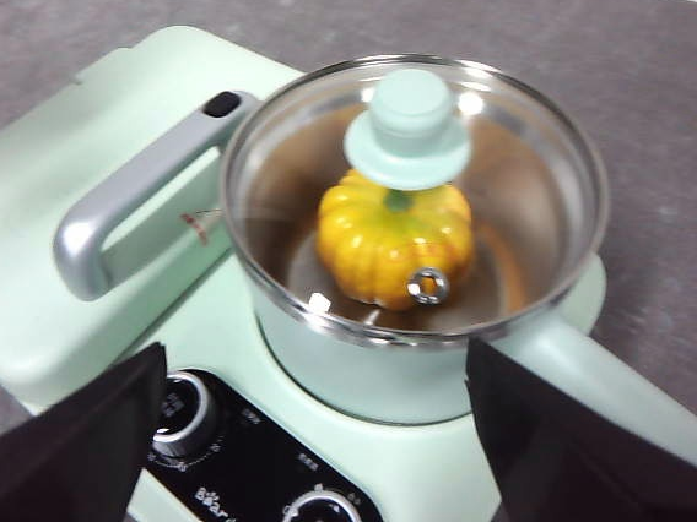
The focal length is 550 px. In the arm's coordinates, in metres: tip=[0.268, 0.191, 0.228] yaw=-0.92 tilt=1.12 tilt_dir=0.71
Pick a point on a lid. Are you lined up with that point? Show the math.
Lid: at (433, 212)
Going straight down, the gripper lands: below the picture
Offset right in the picture ~ 0.049 m
Offset up in the picture ~ 0.126 m
Picture right, in the arm's axes = (cos(yaw), sin(yaw)) = (cos(-0.92), sin(-0.92)) = (0.606, -0.796)
Picture up, in the arm's axes = (-sin(yaw), cos(yaw)) = (0.796, 0.606)
Move = offset right * picture right + offset up * picture up = 0.049 * (0.606, -0.796) + 0.126 * (0.796, 0.606) = (0.130, 0.037) m
New position = tip + move = (0.268, 0.191) + (0.130, 0.037) = (0.398, 0.228) m
Length of the move = sqrt(0.130**2 + 0.037**2) = 0.135 m
Lined up (within 0.02 m)? 0.135 >= 0.02, so no
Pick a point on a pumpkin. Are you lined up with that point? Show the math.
Pumpkin: at (382, 233)
Going straight down, the gripper lands: below the picture
Offset right in the picture ~ 0.023 m
Offset up in the picture ~ 0.116 m
Picture right, in the arm's axes = (cos(yaw), sin(yaw)) = (cos(-0.92), sin(-0.92)) = (0.606, -0.796)
Picture up, in the arm's axes = (-sin(yaw), cos(yaw)) = (0.796, 0.606)
Move = offset right * picture right + offset up * picture up = 0.023 * (0.606, -0.796) + 0.116 * (0.796, 0.606) = (0.106, 0.052) m
New position = tip + move = (0.268, 0.191) + (0.106, 0.052) = (0.374, 0.243) m
Length of the move = sqrt(0.106**2 + 0.052**2) = 0.118 m
Lined up (within 0.02 m)? 0.118 >= 0.02, so no
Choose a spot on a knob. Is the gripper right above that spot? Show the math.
Knob: at (188, 418)
Going straight down, the gripper lands: below the picture
Offset right in the picture ~ -0.069 m
Offset up in the picture ~ 0.041 m
Picture right, in the arm's axes = (cos(yaw), sin(yaw)) = (cos(-0.92), sin(-0.92)) = (0.606, -0.796)
Picture up, in the arm's axes = (-sin(yaw), cos(yaw)) = (0.796, 0.606)
Move = offset right * picture right + offset up * picture up = -0.069 * (0.606, -0.796) + 0.041 * (0.796, 0.606) = (-0.009, 0.080) m
New position = tip + move = (0.268, 0.191) + (-0.009, 0.080) = (0.259, 0.271) m
Length of the move = sqrt((-0.009)**2 + 0.080**2) = 0.081 m
Lined up (within 0.02 m)? 0.081 >= 0.02, so no
